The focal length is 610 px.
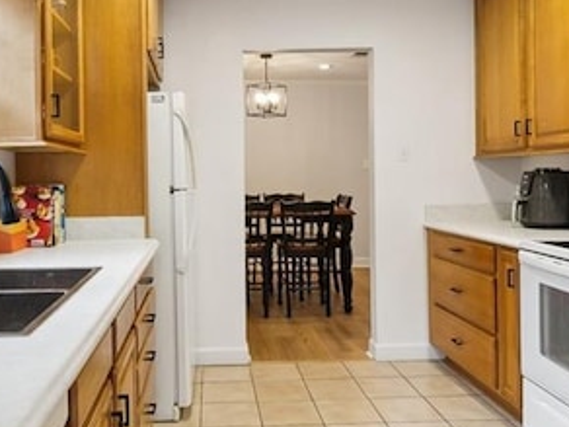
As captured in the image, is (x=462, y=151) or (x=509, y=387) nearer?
(x=509, y=387)

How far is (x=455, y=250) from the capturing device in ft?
12.0

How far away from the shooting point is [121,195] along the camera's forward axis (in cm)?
287

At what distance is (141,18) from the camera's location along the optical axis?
9.08ft

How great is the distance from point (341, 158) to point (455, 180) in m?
4.20

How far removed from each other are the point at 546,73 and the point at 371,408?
1.96 meters

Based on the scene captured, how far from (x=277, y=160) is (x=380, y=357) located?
445cm

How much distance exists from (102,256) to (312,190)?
6.11 metres

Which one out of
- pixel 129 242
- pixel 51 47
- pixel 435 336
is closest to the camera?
pixel 51 47

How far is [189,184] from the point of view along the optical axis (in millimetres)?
3092

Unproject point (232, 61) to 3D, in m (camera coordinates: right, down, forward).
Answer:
(-0.34, -0.98, 3.85)

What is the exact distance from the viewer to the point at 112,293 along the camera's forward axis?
5.19 ft

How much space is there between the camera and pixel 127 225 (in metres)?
2.87

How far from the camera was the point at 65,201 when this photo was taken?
9.24ft

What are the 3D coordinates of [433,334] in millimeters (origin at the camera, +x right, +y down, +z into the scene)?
(926, 758, 4039)

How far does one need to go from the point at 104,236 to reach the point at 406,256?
6.82 feet

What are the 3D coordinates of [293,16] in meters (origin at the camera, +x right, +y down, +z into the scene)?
(0.05, -1.29, 3.93)

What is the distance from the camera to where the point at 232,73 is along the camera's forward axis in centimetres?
385

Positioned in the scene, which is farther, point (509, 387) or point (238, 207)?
point (238, 207)

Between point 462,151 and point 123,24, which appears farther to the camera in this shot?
point 462,151

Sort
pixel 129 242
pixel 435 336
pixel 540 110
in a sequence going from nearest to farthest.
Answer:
pixel 129 242 → pixel 540 110 → pixel 435 336

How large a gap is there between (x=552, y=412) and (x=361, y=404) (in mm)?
971

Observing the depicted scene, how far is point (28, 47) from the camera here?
2.05 m
